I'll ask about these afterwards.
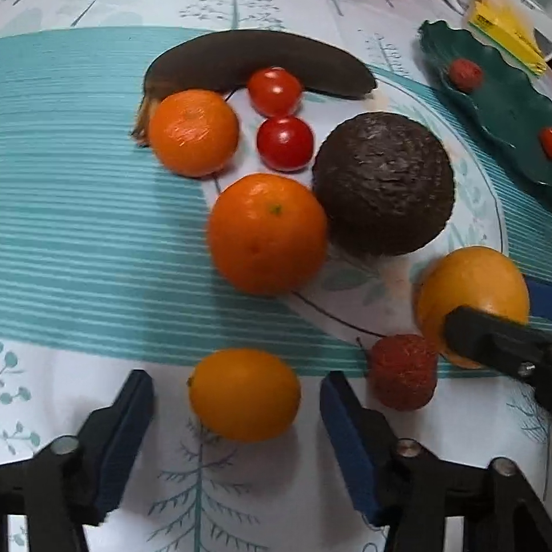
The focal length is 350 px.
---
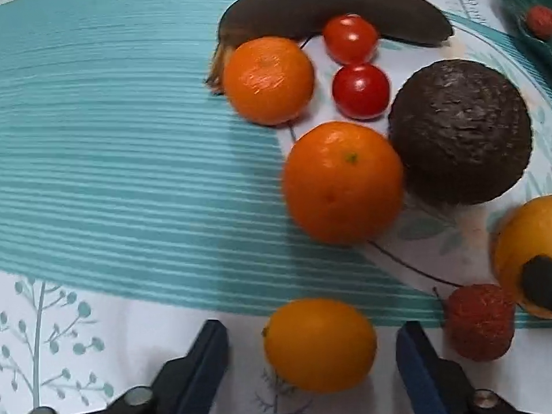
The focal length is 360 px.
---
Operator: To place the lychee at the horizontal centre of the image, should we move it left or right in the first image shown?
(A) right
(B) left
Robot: (B) left
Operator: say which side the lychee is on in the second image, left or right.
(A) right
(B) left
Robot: (A) right
